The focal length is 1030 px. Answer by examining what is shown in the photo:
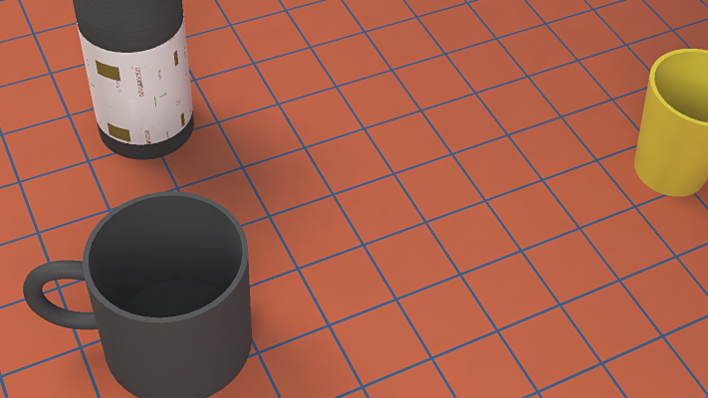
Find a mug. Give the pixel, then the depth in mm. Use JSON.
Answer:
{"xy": [161, 279], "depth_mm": 622}

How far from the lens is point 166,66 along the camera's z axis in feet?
2.095

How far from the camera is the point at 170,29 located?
622 millimetres

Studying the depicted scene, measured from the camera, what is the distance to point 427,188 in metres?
0.688

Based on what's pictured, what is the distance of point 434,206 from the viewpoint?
679 millimetres

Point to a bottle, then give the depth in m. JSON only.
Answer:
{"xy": [134, 49], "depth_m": 0.616}

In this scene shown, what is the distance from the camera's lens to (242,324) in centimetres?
56.5

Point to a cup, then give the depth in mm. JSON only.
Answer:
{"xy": [685, 141], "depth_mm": 645}

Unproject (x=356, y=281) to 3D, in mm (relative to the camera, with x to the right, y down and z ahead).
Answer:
(2, 51, 638)

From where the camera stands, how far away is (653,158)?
67.6 centimetres

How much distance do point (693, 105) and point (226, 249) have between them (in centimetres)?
33.7

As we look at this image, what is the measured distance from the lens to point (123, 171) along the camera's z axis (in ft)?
2.245

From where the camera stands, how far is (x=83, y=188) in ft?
2.209

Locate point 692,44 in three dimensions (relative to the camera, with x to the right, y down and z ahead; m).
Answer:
(0.264, -0.121, 0.796)

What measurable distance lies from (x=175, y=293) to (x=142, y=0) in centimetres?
17.3
